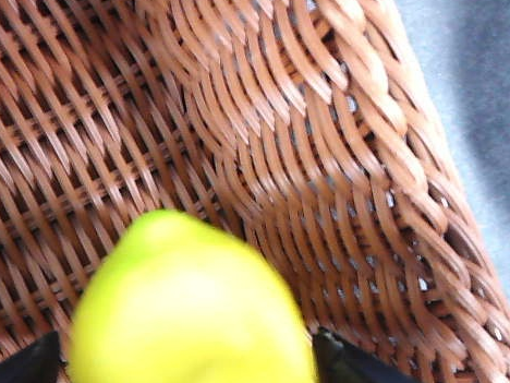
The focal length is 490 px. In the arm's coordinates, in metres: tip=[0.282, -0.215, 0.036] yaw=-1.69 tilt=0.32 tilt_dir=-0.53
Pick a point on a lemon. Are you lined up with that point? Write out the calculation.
Lemon: at (195, 364)
Going straight down, the gripper lands at: (187, 346)
Gap right in the image ≈ -0.004 m
Gap up in the image ≈ 0.006 m (as if seen from straight overhead; perspective puts the point's pixel below the landing spot)
Image right, in the arm's axes = (cos(yaw), sin(yaw)) = (cos(-1.69), sin(-1.69)) = (-0.119, -0.993)
Image up, in the arm's axes = (-sin(yaw), cos(yaw)) = (0.993, -0.119)
Move = gap right × image right + gap up × image up = -0.004 × (-0.119, -0.993) + 0.006 × (0.993, -0.119) = (0.006, 0.003) m
Target = tip + move = (0.282, -0.215) + (0.006, 0.003) = (0.288, -0.212) m
Length of the move = √(0.006² + 0.003²) = 0.007 m
Lined up (within 0.02 m)? 0.007 < 0.02, so yes
